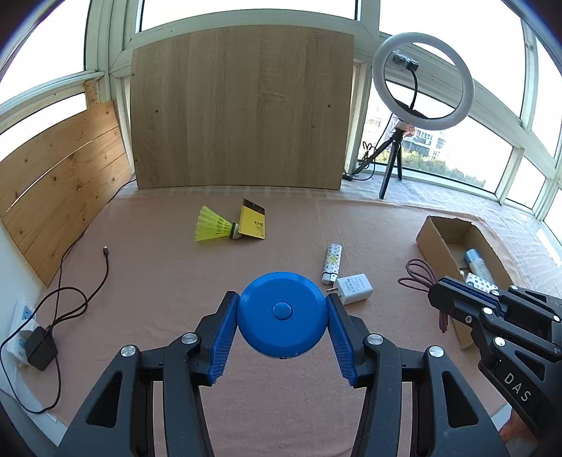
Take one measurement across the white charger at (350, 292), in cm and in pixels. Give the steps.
True size ~ 3.7 cm
Edge pixels: (346, 276), (353, 302)
Size in pixels = sqrt((353 - 346)**2 + (302 - 276)**2) = 27 px
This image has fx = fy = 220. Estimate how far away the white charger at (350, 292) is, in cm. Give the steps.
Distance from the camera = focal length * true size / size in pixels = 220 * 3.7 / 27 = 30.1 cm
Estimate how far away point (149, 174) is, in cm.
47.8
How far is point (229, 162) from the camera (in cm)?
47.8
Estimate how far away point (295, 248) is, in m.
0.360
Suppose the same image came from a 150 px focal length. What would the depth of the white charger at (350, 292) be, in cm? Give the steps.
Distance from the camera = focal length * true size / size in pixels = 150 * 3.7 / 27 = 20.6 cm
